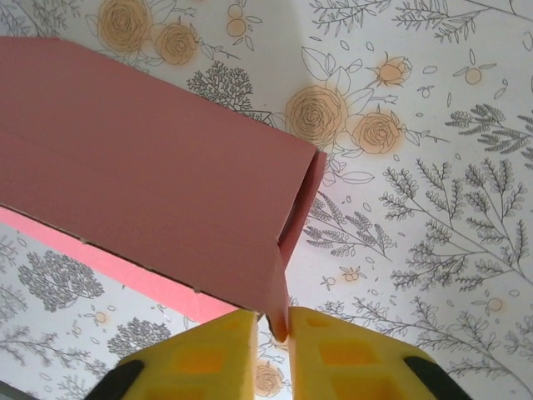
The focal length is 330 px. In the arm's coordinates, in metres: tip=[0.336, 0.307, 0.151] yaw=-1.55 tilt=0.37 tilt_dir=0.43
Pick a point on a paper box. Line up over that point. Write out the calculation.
Paper box: pixel (184, 187)
Spot straight below the gripper: (300, 230)
Offset right in the image ≈ -0.041 m
Offset up in the image ≈ 0.037 m
Image right, in the arm's axes = (cos(yaw), sin(yaw)) = (cos(-1.55), sin(-1.55)) = (0.021, -1.000)
Image up, in the arm's axes = (-sin(yaw), cos(yaw)) = (1.000, 0.021)
Move = offset right × image right + offset up × image up = -0.041 × (0.021, -1.000) + 0.037 × (1.000, 0.021) = (0.036, 0.042) m
Goal = tip + move = (0.336, 0.307) + (0.036, 0.042) = (0.372, 0.349) m
Distance to move = √(0.036² + 0.042²) = 0.055 m
Lined up to begin with (within 0.02 m)? 0.055 ≥ 0.02, so no
